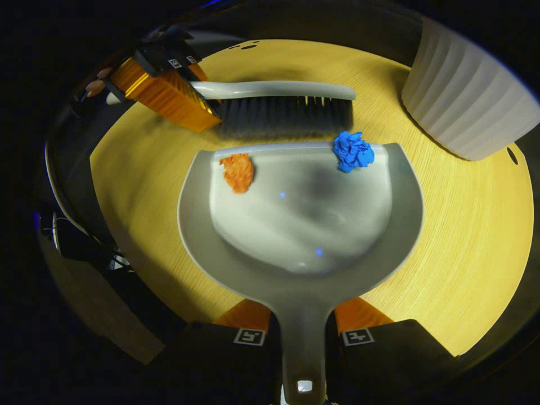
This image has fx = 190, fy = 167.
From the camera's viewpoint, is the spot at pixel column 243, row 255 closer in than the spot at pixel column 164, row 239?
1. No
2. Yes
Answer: 2. Yes
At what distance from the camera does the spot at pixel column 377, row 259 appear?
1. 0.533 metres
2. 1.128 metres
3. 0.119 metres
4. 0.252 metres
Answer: 3. 0.119 metres
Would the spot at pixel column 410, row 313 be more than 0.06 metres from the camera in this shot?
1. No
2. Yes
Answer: 2. Yes
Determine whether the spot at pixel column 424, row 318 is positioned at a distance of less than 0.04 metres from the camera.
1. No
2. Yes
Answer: 1. No
